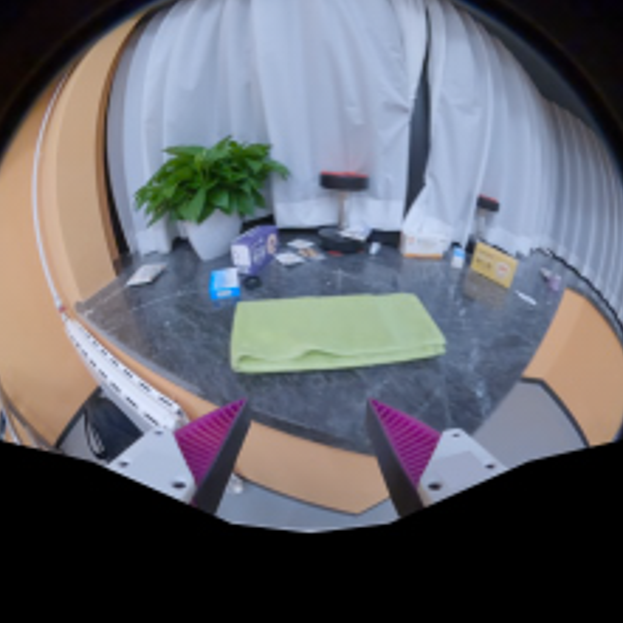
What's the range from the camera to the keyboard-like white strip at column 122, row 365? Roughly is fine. That's 0.52 m.
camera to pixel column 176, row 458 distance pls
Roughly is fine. Roughly 0.08 m.
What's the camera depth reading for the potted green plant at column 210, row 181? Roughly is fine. Looks like 0.54 m.
